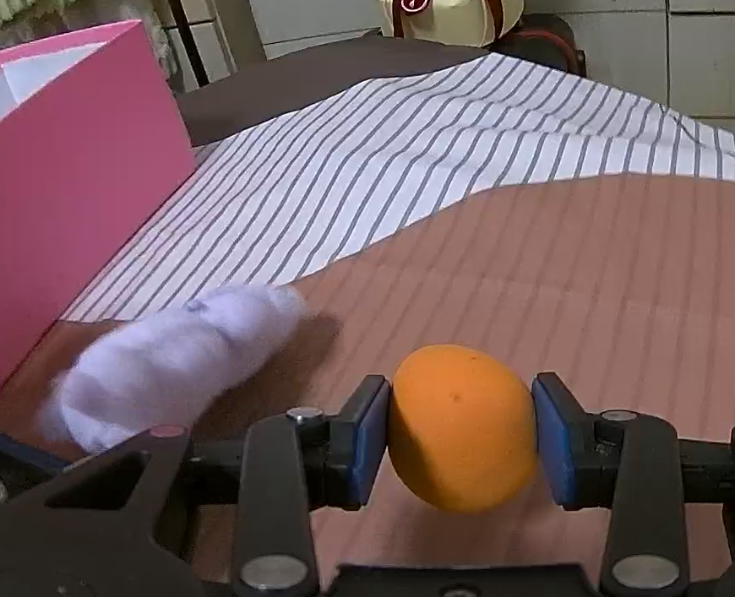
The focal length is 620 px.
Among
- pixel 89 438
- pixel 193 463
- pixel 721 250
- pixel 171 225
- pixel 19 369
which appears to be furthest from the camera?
pixel 171 225

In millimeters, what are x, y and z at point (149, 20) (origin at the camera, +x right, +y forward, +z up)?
(-494, 1225, 589)

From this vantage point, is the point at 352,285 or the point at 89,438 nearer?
the point at 89,438

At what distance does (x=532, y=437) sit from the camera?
0.424ft

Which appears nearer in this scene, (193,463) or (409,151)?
(193,463)

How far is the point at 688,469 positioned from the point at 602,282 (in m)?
0.180

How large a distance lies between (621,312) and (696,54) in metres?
0.831

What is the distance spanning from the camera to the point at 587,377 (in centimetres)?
22.2

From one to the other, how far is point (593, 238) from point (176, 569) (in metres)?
0.254

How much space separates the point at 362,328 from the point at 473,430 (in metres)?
0.146

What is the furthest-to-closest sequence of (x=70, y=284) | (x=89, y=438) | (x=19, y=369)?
(x=70, y=284) → (x=19, y=369) → (x=89, y=438)

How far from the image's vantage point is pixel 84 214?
339 millimetres

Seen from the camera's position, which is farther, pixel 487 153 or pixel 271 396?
pixel 487 153

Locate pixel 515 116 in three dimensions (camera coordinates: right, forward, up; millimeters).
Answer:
(94, 385, 117)

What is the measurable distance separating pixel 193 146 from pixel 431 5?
0.429 metres

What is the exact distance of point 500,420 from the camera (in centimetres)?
12.6

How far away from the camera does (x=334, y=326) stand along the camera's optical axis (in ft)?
0.899

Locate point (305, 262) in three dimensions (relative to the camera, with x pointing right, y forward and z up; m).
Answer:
(-0.031, 0.312, 0.018)

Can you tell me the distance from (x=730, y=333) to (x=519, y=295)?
90mm

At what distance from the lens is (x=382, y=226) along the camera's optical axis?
1.033ft

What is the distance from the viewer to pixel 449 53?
496 mm

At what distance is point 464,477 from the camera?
0.125 metres

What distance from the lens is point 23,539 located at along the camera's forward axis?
0.200ft
